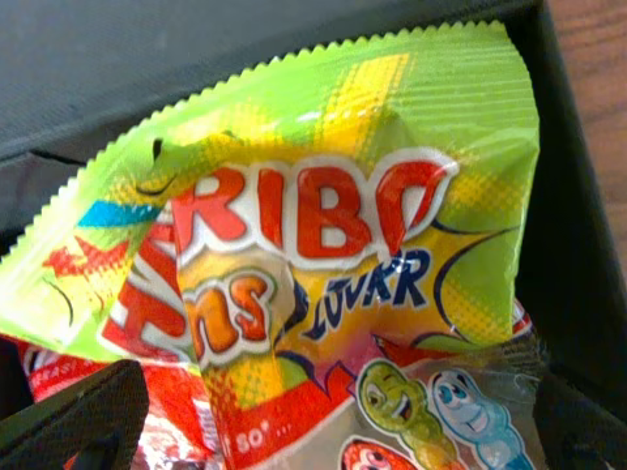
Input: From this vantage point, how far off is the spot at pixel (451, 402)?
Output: 89 millimeters
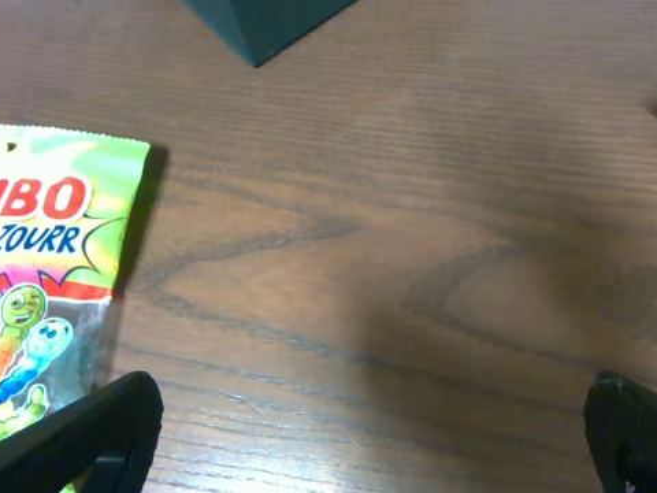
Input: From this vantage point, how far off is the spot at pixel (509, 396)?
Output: 185 millimeters
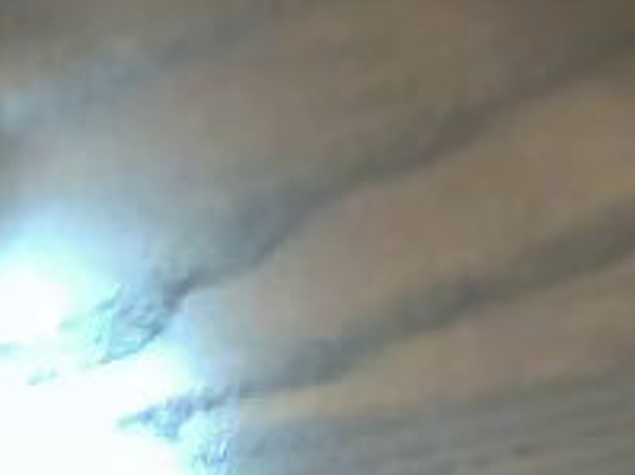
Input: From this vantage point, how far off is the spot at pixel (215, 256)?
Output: 144 millimeters
